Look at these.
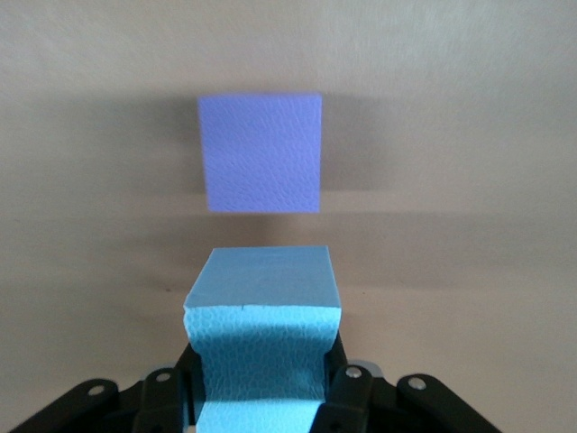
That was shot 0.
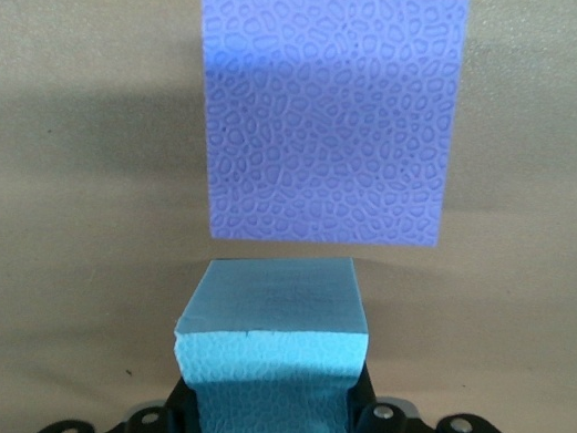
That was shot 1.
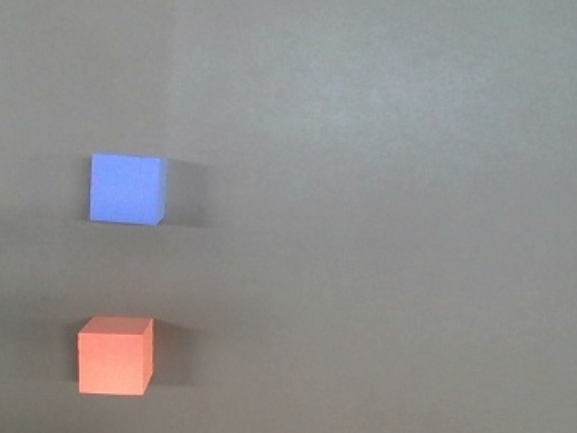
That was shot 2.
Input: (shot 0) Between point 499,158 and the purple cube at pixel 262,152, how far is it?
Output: Close to 167 mm.
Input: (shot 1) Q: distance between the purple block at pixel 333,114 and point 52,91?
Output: Around 109 mm.
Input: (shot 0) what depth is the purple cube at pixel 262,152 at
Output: The camera is 185 mm from the purple cube at pixel 262,152.
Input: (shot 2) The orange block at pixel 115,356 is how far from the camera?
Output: Maybe 567 mm.
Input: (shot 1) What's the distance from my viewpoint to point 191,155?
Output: Approximately 172 mm.
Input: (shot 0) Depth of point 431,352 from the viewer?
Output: Roughly 305 mm from the viewpoint.
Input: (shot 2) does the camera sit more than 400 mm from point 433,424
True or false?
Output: true
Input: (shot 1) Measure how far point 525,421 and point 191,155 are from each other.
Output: roughly 197 mm
